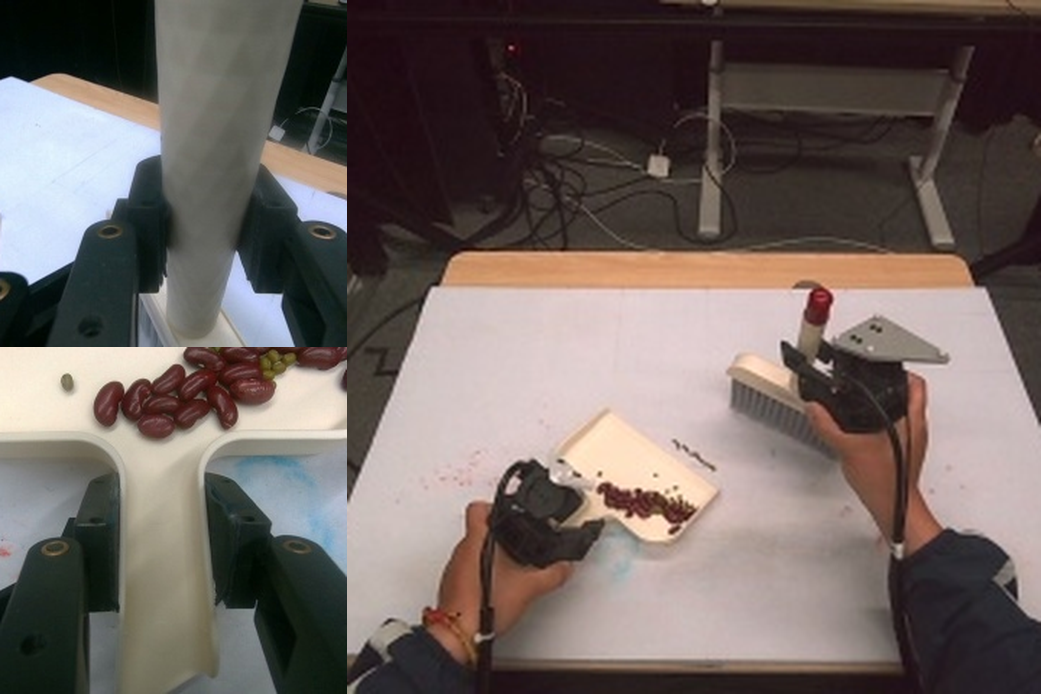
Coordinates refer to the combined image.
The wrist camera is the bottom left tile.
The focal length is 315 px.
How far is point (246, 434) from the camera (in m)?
0.093
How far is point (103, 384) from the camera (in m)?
0.116
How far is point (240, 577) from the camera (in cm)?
7.4
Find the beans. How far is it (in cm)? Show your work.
Position in the image: (184, 393)
Opposite edges: (179, 394), (213, 372)
Apparent size = sqrt((213 - 179)^2 + (394 - 372)^2) = 40 px
True size: about 1.4 cm
Distance from the camera = focal length * true size / apparent size = 315 * 1.4 / 40 = 11.0 cm
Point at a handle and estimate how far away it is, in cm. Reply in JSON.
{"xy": [162, 564], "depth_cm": 10.2}
